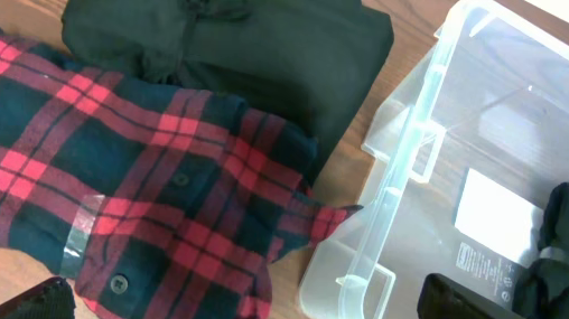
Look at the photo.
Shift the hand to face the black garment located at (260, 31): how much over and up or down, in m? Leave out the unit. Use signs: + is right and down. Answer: 0.020, -0.037
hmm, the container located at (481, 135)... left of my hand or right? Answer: right
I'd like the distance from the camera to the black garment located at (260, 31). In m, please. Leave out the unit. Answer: 0.325
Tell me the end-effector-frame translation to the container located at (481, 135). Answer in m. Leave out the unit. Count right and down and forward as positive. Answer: 0.249, 0.063, 0.277
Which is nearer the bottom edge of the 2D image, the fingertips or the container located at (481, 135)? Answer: the fingertips
